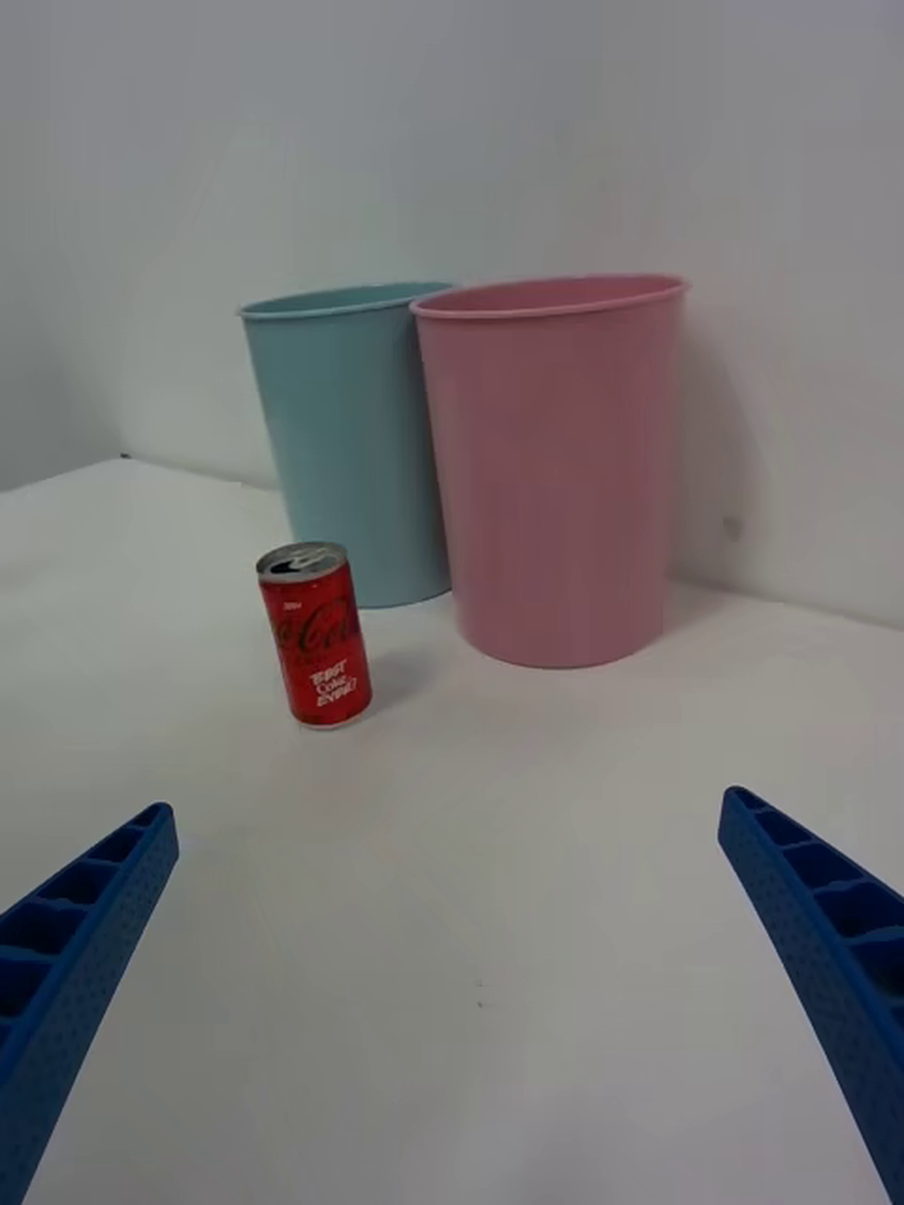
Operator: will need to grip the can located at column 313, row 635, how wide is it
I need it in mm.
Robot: About 49 millimetres
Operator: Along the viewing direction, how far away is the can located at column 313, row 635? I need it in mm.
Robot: About 414 millimetres
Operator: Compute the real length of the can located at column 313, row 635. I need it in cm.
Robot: About 10.9 centimetres
